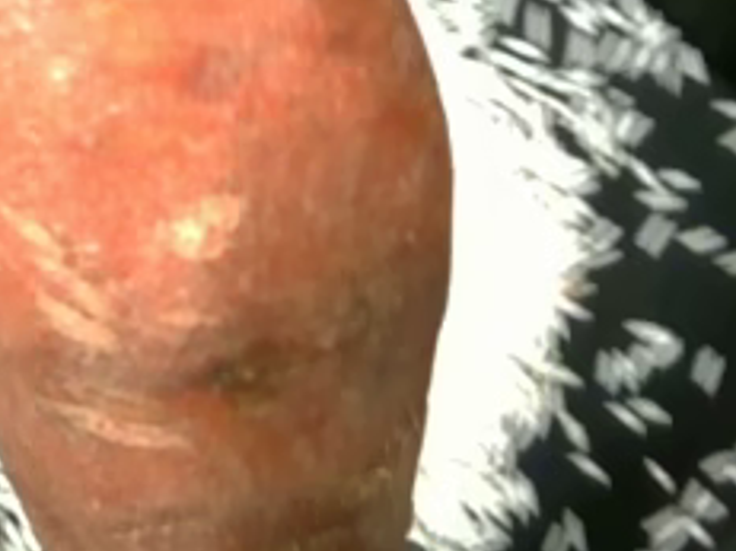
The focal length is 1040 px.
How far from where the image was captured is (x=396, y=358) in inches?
2.85

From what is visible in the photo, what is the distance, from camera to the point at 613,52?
18.9 cm

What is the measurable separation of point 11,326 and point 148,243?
11 millimetres

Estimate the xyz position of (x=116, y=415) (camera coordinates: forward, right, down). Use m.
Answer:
(0.062, -0.015, 0.009)

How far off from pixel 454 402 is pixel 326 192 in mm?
131

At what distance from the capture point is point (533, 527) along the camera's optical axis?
7.63 inches

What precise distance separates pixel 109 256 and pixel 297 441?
17 millimetres

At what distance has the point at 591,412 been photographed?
19.4 centimetres

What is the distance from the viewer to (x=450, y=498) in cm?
19.1

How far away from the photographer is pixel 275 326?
0.062 metres

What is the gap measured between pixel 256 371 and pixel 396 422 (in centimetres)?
1.6

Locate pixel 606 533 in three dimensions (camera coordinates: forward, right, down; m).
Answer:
(0.196, 0.043, 0.047)

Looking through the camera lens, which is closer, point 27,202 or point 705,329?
point 27,202

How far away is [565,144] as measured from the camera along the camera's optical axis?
0.189 metres

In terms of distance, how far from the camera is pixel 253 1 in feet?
0.202

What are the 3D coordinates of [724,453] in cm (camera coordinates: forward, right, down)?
(19.8, 6.4, 3.2)

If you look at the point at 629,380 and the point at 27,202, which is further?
the point at 629,380

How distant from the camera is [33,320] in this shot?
6.1 cm

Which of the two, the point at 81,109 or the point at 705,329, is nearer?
the point at 81,109
